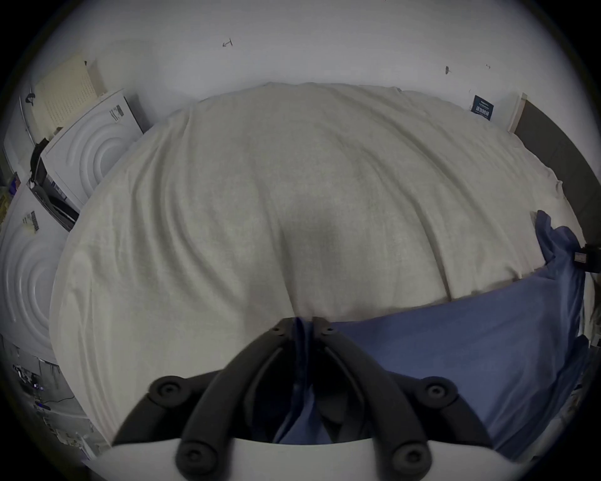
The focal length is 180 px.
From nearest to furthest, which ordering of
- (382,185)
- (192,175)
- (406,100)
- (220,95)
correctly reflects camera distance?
1. (382,185)
2. (192,175)
3. (406,100)
4. (220,95)

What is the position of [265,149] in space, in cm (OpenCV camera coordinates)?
(-4.9, -12.8, 22.7)

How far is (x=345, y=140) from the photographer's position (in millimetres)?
226

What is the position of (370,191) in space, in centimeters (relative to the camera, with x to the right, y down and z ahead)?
(7.1, -5.1, 17.1)

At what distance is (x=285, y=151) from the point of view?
0.22 meters

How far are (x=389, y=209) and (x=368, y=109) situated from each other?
0.30m

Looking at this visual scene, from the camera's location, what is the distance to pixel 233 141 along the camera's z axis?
0.840ft

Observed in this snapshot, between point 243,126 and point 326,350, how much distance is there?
14.50 inches

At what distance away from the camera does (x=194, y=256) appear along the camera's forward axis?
151 millimetres

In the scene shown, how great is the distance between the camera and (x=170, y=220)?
0.18 m

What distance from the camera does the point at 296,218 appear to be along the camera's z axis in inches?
6.36

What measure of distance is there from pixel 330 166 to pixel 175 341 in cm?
24.0

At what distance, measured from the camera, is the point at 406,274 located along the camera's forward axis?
12.7 centimetres

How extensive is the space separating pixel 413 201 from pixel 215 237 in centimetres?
20.4

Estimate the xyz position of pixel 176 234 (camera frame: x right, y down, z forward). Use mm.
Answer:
(-138, -8, 167)

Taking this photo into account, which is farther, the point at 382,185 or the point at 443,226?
the point at 382,185

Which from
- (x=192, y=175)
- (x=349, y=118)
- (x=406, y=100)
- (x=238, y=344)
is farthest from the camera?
(x=406, y=100)

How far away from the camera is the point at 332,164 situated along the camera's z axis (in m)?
0.20

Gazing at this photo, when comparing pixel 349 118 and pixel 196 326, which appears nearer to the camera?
pixel 196 326

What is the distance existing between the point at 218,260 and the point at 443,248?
20.7 centimetres

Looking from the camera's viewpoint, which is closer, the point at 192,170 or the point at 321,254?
the point at 321,254

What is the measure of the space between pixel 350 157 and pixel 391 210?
9.1 cm

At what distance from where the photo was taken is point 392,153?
0.672 ft
